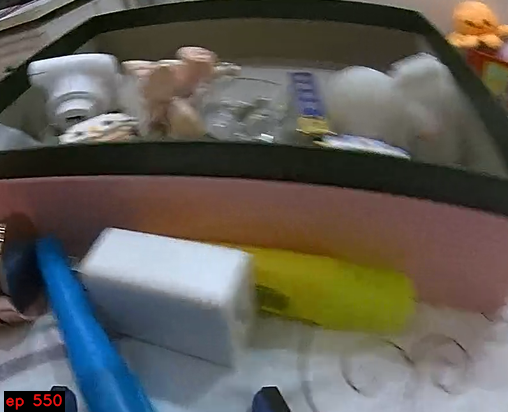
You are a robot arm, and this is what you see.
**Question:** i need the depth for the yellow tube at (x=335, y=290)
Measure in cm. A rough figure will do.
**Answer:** 12 centimetres

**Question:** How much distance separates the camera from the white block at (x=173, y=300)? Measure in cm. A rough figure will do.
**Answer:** 11 centimetres

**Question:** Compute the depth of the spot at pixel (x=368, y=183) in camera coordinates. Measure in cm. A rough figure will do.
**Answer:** 11 centimetres

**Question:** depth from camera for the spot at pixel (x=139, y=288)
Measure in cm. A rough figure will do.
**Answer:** 11 centimetres

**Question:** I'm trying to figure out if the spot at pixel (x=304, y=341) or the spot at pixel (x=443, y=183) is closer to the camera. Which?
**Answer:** The spot at pixel (x=443, y=183)

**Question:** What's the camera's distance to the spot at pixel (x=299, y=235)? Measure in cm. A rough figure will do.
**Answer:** 13 centimetres

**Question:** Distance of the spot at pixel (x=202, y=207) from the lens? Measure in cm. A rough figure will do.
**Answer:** 13 centimetres

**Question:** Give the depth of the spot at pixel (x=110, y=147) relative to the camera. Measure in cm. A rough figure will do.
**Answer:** 12 centimetres

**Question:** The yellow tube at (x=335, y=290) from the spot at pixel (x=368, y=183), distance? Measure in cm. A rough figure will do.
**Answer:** 4 centimetres

